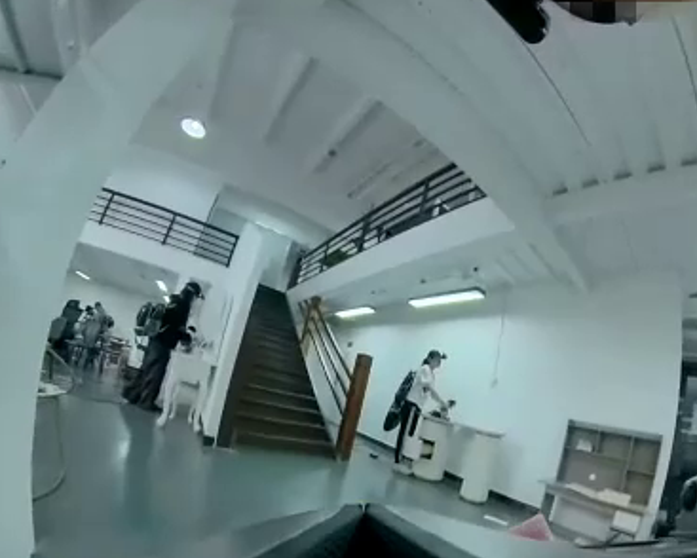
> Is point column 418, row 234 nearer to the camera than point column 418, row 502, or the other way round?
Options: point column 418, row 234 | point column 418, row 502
point column 418, row 502
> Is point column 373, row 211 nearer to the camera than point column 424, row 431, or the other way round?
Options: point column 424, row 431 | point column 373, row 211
point column 424, row 431
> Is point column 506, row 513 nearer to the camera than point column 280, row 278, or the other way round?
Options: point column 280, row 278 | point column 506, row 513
point column 506, row 513
